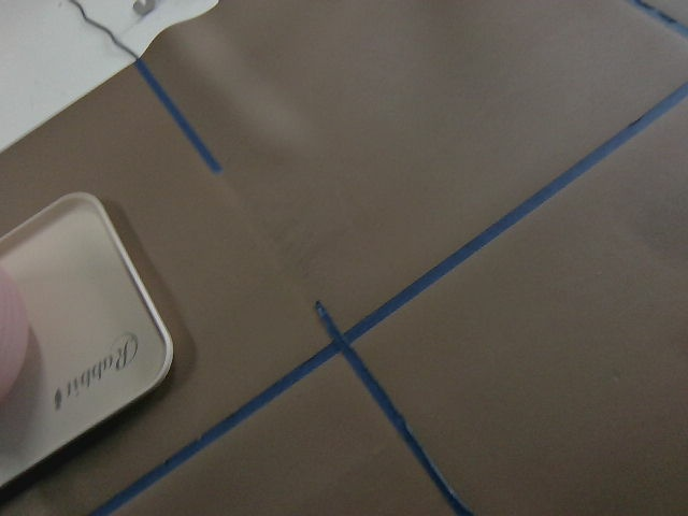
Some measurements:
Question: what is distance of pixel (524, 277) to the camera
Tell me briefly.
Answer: Close to 380 mm.

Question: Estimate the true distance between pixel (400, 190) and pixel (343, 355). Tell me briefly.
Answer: ~147 mm

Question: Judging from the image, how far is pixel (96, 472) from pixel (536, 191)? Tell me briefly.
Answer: It's about 416 mm.

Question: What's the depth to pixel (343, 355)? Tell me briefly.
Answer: It's 387 mm away.

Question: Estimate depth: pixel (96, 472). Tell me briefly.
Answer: I'd say 394 mm.

